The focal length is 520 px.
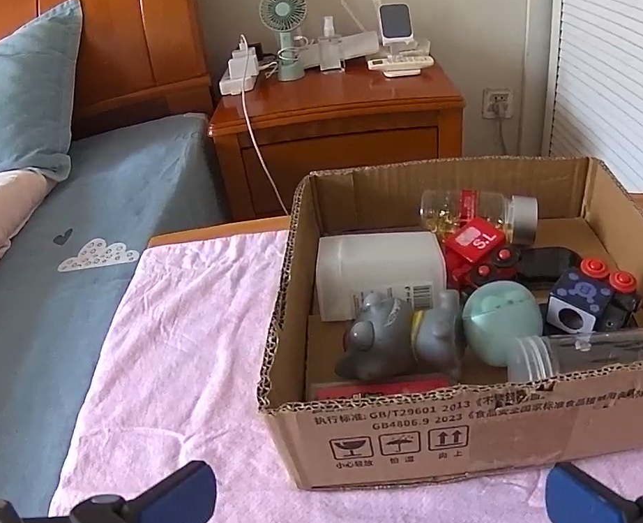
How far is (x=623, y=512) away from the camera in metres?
0.08

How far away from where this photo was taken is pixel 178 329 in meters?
0.40

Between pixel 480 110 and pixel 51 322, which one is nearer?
pixel 51 322

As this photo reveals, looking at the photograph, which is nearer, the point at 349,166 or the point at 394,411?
the point at 394,411

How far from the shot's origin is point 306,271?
0.36 m

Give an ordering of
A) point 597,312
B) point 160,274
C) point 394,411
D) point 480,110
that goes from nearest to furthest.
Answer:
1. point 394,411
2. point 597,312
3. point 160,274
4. point 480,110

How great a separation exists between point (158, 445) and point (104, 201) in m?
0.59

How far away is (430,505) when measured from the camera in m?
0.25

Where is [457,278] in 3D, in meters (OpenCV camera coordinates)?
(0.090, 0.011, 0.338)

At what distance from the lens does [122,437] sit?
12.73 inches

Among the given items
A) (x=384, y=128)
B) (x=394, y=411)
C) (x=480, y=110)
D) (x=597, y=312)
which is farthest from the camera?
(x=480, y=110)

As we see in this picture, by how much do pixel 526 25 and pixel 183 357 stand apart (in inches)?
48.62

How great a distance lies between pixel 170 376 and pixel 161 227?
42.4 centimetres

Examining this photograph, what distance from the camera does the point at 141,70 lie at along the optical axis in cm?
104.0

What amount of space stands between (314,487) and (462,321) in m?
0.13

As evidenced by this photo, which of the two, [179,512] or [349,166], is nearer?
[179,512]

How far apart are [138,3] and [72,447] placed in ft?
3.16

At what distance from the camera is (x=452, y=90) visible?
0.94m

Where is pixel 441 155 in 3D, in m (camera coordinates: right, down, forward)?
(0.230, -0.212, 0.990)

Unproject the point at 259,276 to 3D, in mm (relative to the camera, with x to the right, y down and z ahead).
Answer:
(-52, 12, 437)

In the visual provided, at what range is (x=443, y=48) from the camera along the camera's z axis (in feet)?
4.05

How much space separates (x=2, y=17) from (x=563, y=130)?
141.1 centimetres

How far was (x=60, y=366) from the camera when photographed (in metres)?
0.51
